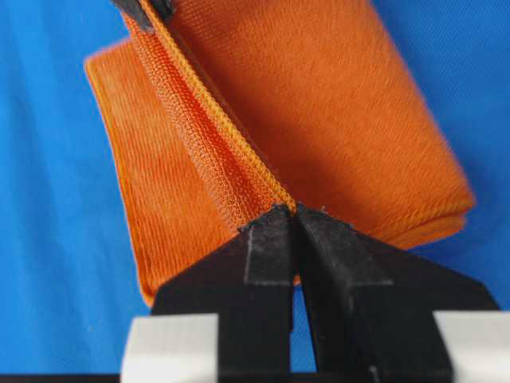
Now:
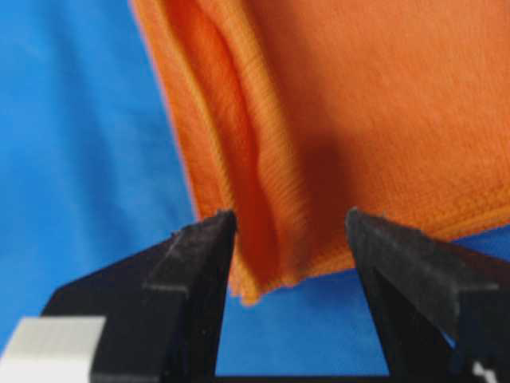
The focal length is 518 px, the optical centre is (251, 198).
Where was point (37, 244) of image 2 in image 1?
out of view
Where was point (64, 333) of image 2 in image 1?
on the gripper
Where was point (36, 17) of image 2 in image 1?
out of view
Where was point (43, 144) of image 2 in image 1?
out of view
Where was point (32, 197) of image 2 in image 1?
out of view
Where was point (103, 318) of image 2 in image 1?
on the gripper
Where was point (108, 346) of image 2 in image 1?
on the gripper
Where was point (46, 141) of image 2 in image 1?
out of view
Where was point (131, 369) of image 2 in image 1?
on the gripper
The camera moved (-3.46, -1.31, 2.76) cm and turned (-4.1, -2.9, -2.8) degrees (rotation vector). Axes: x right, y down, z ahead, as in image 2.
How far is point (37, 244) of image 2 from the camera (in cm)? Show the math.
Same point in image 1: out of view, so can't triangulate
Depth ≈ 22.4 cm
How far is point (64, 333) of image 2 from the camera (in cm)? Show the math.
Same point in image 1: it moves with the camera, so can't triangulate
Depth ≈ 7.7 cm
